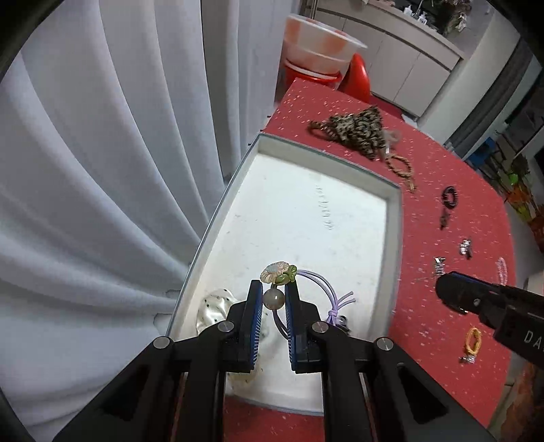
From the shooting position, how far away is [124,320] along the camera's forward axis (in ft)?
1.42

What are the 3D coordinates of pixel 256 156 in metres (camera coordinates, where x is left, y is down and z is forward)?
(0.024, -0.106, 0.279)

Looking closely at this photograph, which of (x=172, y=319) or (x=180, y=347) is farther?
(x=172, y=319)

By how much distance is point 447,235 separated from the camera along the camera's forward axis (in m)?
0.28

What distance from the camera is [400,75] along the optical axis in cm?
101.9

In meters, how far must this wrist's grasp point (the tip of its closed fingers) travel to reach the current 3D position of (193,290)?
0.12

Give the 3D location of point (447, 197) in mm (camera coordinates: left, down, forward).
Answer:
(-335, -68, 302)

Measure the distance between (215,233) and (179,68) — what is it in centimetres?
28.6

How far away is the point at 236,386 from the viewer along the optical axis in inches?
6.74

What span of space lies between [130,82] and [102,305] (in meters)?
0.38

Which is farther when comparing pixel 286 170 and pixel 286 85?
pixel 286 85

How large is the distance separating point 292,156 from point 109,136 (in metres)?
0.24

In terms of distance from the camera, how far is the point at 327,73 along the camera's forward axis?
2.740ft

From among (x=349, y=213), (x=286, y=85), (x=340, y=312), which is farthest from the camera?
(x=286, y=85)

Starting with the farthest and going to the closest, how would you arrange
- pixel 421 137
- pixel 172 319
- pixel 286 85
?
pixel 286 85
pixel 421 137
pixel 172 319

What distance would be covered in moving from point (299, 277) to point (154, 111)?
0.31 meters

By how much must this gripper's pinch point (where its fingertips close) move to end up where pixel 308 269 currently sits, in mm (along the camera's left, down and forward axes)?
(-38, 5, 98)

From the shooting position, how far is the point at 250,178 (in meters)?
0.27

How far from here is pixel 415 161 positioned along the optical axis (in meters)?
0.33

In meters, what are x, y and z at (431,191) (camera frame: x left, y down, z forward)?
(-0.293, -0.077, 0.308)

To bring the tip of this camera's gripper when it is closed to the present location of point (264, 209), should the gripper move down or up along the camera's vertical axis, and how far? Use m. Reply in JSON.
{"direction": "up", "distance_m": 0.063}

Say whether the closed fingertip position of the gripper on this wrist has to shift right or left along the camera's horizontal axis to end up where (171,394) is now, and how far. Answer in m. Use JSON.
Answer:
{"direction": "left", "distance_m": 0.036}

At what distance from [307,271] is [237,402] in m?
0.17

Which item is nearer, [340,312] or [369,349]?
[369,349]

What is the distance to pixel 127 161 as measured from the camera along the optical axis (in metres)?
0.23

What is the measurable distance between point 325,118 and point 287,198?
203 mm

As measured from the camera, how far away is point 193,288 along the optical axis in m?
0.20
